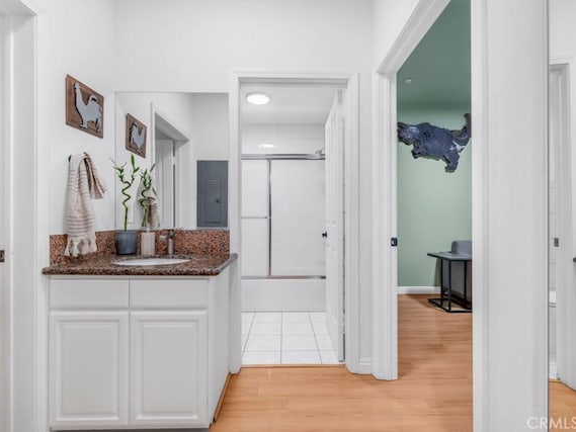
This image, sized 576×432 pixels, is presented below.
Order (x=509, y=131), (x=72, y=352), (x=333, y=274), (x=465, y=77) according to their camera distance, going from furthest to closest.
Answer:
1. (x=465, y=77)
2. (x=333, y=274)
3. (x=72, y=352)
4. (x=509, y=131)

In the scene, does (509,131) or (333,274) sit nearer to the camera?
(509,131)

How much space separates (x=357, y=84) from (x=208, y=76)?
3.32 ft

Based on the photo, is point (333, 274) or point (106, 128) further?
point (333, 274)

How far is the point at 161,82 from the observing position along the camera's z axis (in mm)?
2319

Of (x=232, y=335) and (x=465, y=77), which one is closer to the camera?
(x=232, y=335)

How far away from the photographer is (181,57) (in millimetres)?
2312

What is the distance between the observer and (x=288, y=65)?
7.64 feet

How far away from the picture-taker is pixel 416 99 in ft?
14.4

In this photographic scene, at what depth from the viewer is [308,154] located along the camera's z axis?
469cm

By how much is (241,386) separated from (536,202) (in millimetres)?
1900

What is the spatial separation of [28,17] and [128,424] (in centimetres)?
196

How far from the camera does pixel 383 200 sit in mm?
2231

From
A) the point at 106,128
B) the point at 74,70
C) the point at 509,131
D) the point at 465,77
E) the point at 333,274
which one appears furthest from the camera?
the point at 465,77

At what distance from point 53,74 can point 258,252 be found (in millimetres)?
3306

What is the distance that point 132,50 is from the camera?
7.54ft

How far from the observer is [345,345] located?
243cm

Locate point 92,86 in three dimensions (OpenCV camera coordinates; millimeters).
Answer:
(-1177, -781, 2076)

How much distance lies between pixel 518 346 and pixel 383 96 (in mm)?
1692

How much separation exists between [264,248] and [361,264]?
2512 mm

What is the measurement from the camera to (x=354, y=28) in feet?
7.67

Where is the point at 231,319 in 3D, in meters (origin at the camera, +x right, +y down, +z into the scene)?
(-0.39, 0.70, 2.34)

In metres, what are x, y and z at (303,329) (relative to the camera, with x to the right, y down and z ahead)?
(0.14, 1.06, 3.20)
